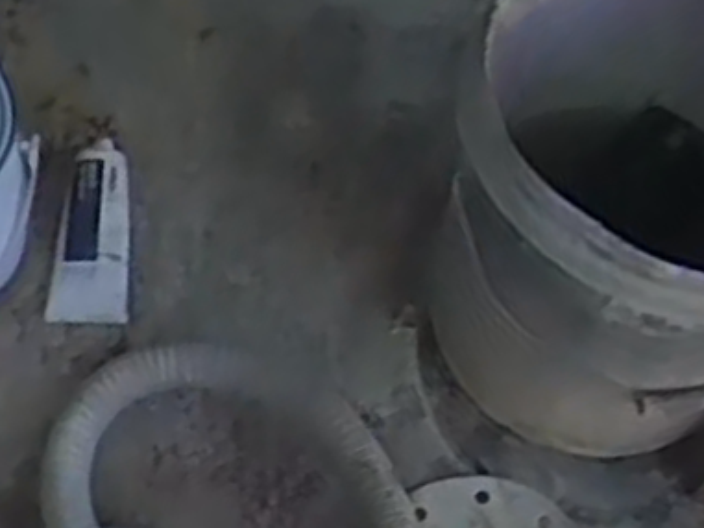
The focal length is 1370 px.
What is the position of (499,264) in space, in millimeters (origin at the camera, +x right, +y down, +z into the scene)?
(84, 1, 799)

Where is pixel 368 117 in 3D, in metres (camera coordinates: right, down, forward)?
(0.012, -0.114, 1.093)

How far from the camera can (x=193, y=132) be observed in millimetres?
1067

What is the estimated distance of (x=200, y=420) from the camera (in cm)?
92.9

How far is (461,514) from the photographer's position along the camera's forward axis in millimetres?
911

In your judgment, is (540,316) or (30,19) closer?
(540,316)

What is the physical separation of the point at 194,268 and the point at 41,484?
21.2 cm

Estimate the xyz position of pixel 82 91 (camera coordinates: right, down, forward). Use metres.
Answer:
(-0.214, -0.137, 1.089)

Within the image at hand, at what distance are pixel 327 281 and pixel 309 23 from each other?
0.251 metres

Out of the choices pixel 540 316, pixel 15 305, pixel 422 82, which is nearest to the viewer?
pixel 540 316

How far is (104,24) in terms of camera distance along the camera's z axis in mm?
1112

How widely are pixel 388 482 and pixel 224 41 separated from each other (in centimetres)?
43.3

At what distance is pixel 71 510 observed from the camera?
33.28 inches

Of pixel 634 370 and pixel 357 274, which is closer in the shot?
pixel 634 370

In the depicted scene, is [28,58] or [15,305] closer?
[15,305]

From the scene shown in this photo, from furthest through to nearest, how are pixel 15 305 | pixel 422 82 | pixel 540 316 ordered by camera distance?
pixel 422 82
pixel 15 305
pixel 540 316

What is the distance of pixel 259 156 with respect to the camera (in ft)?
3.505

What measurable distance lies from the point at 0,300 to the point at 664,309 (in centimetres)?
46.2

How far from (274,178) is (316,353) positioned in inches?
6.03

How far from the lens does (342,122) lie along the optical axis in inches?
42.99

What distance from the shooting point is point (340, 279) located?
1011 mm

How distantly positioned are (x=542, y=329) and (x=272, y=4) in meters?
0.453

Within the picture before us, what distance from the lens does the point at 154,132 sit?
1.057 m
